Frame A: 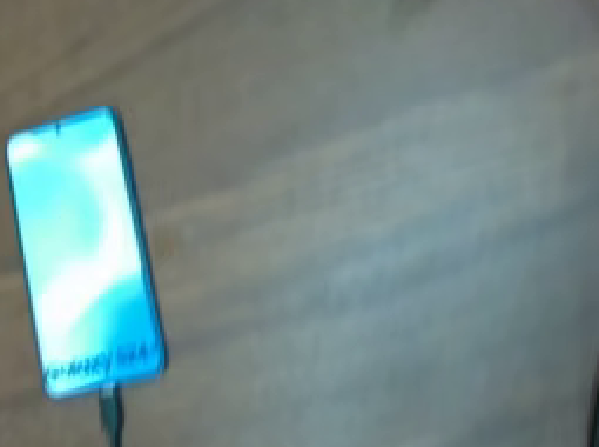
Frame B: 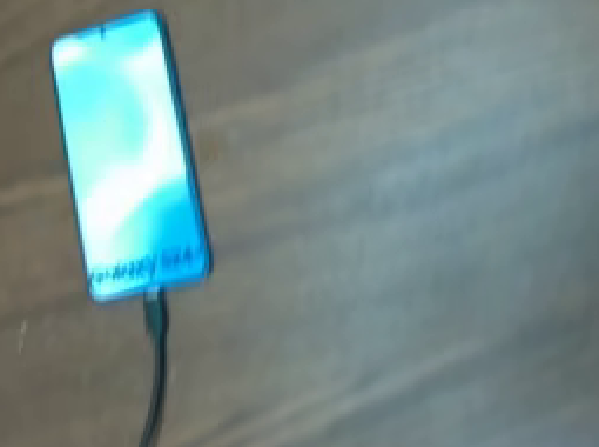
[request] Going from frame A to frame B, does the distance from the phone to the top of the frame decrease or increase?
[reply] Decrease.
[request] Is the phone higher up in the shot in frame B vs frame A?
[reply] Yes.
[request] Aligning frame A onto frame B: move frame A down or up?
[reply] Up.
